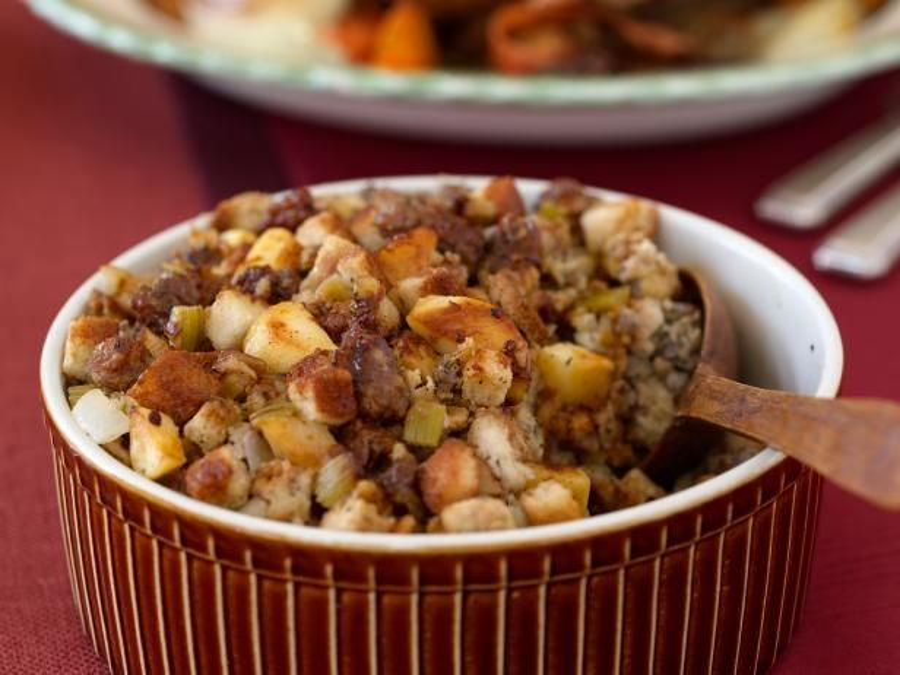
dist the chopped onion at x=100, y=417 to the stuffing at x=396, y=358 (cm) = 7
the stuffing at x=396, y=358 end-to-end length (cm) = 16
the stuffing at x=396, y=358 z-depth (cm) = 50
